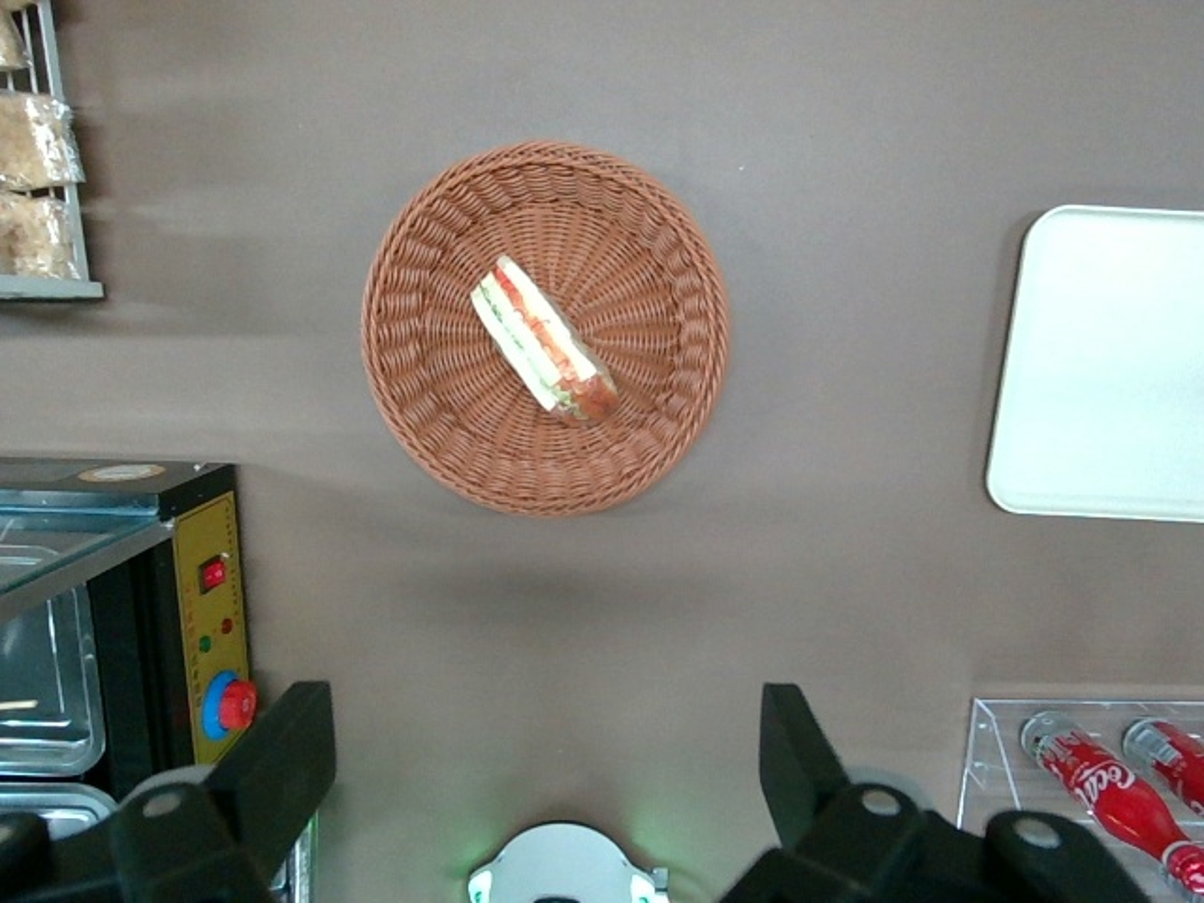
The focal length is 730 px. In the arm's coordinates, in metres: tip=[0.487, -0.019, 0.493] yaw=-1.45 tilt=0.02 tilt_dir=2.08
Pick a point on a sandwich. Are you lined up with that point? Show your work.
Sandwich: pixel (542, 341)
Where the gripper would land: (598, 426)
Error right in the image ≈ -0.037 m
Error up in the image ≈ 0.075 m
Image right, in the arm's axes = (cos(yaw), sin(yaw)) = (cos(-1.45), sin(-1.45)) = (0.121, -0.993)
Image up, in the arm's axes = (-sin(yaw), cos(yaw)) = (0.993, 0.121)
Move = error right · image right + error up · image up = -0.037 · (0.121, -0.993) + 0.075 · (0.993, 0.121) = (0.070, 0.046) m
Target = tip + move = (0.487, -0.019) + (0.070, 0.046) = (0.557, 0.027) m
Distance to move = √(0.070² + 0.046²) = 0.084 m
Lined up (within 0.02 m)? 0.084 ≥ 0.02, so no
